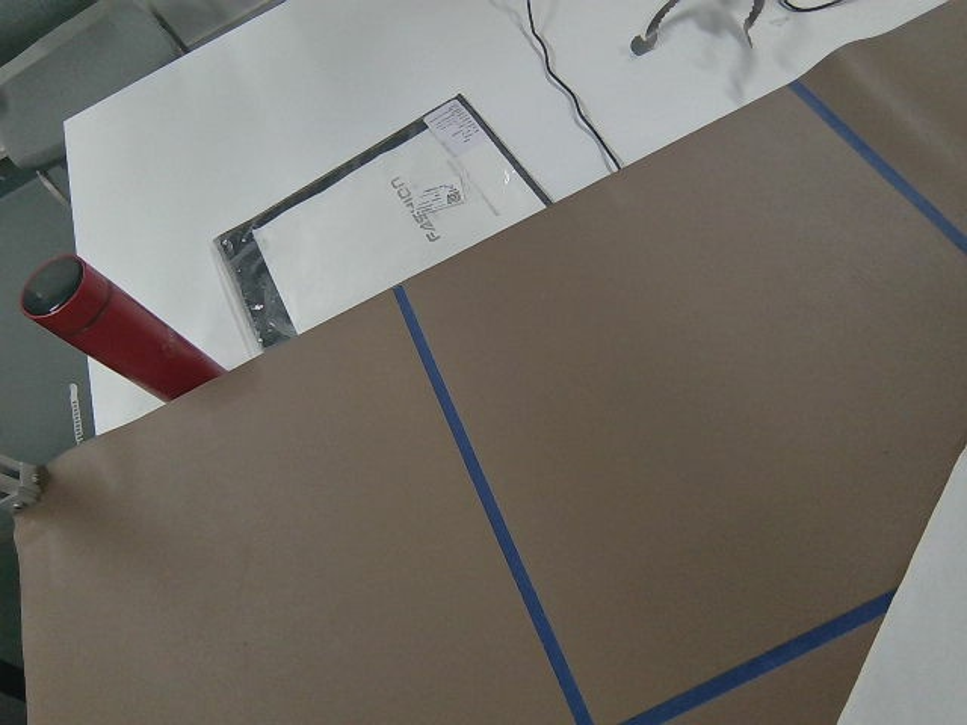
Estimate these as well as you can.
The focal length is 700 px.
Set the gripper width for the red cylinder near <114, 323>: how wide is it? [cm]
Answer: 6 cm
how long is the red cylinder near <114, 323>
[cm]
Answer: 16 cm
Compute the depth of the red cylinder near <114, 323> in camera coordinates. [cm]
Answer: 59 cm
